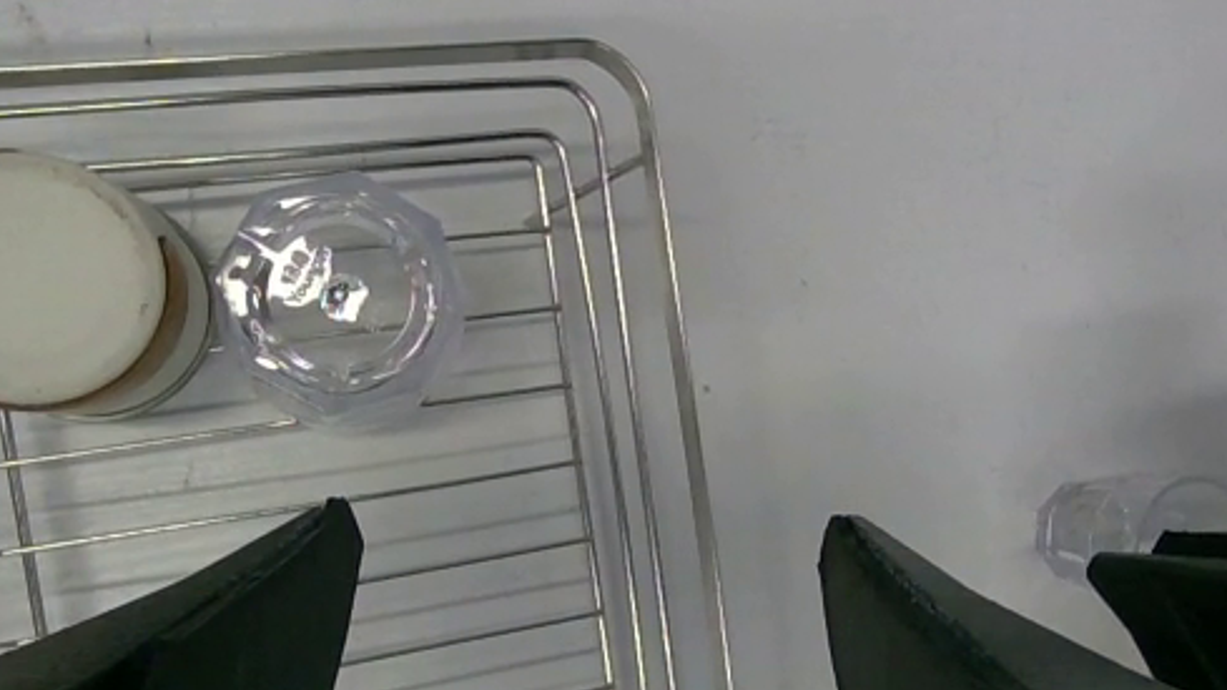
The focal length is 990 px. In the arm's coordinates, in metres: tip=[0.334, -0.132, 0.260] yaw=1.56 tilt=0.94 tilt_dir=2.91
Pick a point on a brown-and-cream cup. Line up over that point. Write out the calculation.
Brown-and-cream cup: at (21, 279)
Going straight down, the gripper lands at: (433, 474)
Error right in the picture ≈ -0.115 m
Error up in the picture ≈ 0.053 m
Picture right, in the arm's axes = (cos(yaw), sin(yaw)) = (cos(1.56), sin(1.56)) = (0.011, 1.000)
Picture up, in the arm's axes = (-sin(yaw), cos(yaw)) = (-1.000, 0.011)
Move = error right · picture right + error up · picture up = -0.115 · (0.011, 1.000) + 0.053 · (-1.000, 0.011) = (-0.054, -0.114) m
Target = tip + move = (0.334, -0.132) + (-0.054, -0.114) = (0.280, -0.246) m
Distance to move = √((-0.054)² + (-0.114)²) = 0.126 m
Lined up already (within 0.02 m)? 0.126 ≥ 0.02, so no
